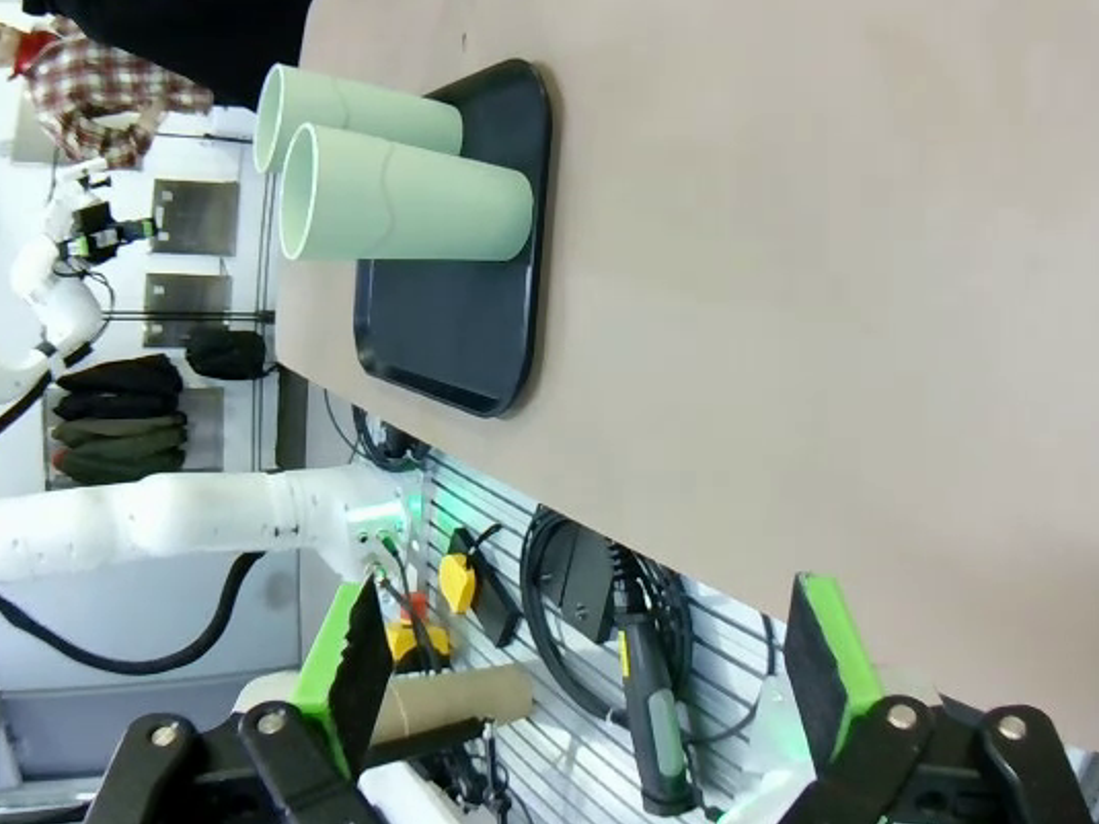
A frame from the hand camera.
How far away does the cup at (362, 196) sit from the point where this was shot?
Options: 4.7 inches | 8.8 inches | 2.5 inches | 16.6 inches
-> 16.6 inches
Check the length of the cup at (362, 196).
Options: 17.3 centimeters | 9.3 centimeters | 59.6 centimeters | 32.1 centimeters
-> 17.3 centimeters
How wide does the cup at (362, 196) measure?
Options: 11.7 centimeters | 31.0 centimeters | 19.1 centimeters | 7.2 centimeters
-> 7.2 centimeters
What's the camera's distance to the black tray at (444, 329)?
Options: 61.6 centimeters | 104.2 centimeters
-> 61.6 centimeters
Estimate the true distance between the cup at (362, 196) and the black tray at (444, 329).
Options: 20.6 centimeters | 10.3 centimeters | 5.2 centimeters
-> 20.6 centimeters
